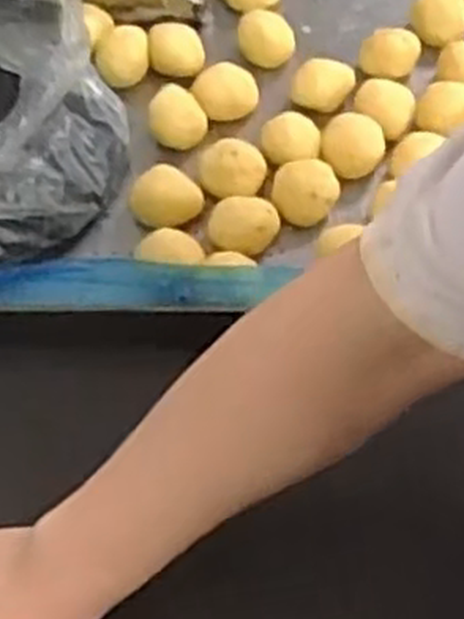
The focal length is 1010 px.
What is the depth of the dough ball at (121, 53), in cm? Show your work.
Opposite edges: (121, 24), (121, 90)
Real size ~ 4.8 cm
Size in pixels = 90 - 24 = 66 px
Depth = focal length * real size / size in pixels = 1010 * 4.8 / 66 = 73.5 cm
